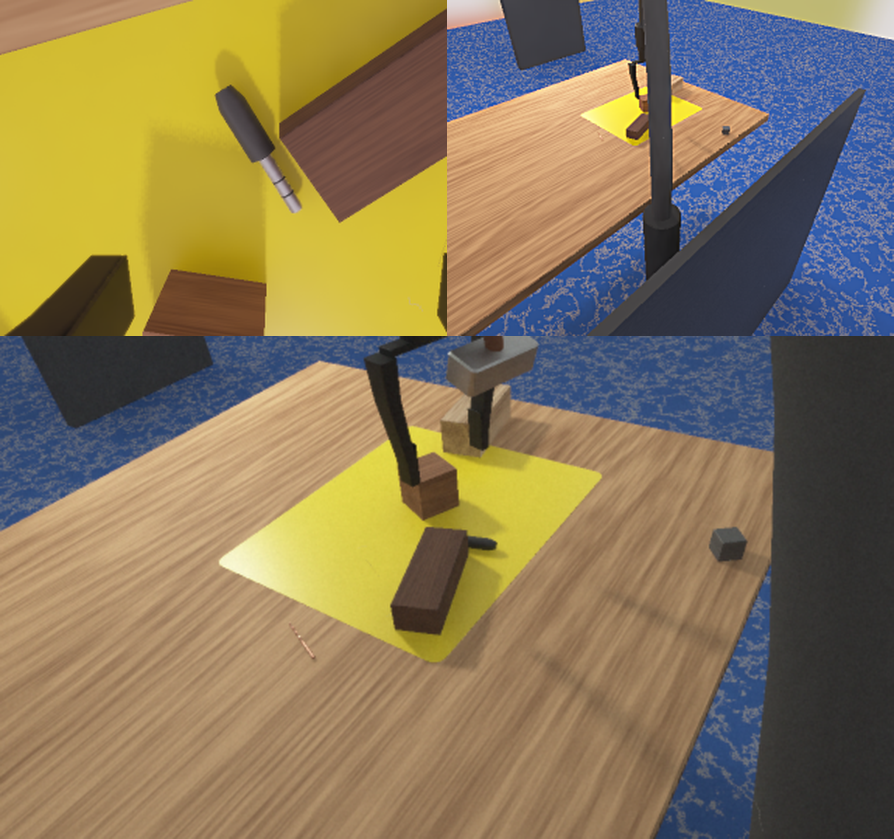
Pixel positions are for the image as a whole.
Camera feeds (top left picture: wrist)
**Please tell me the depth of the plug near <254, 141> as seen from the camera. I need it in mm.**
183 millimetres

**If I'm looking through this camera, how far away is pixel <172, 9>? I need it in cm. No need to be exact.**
18 centimetres

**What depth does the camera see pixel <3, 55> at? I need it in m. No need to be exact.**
0.20 metres

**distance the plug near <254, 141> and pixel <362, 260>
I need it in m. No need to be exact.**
0.08 metres

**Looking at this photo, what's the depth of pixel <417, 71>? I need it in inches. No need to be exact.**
6 inches

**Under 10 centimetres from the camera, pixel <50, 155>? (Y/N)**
N

